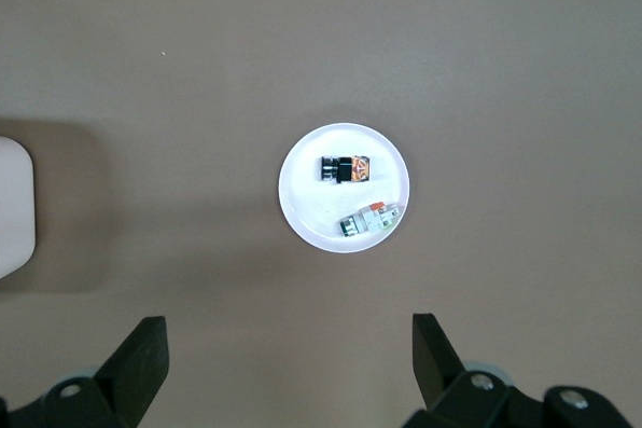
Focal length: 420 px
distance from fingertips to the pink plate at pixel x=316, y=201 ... 44 cm
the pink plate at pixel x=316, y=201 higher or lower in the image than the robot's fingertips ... higher
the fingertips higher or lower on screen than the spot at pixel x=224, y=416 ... higher
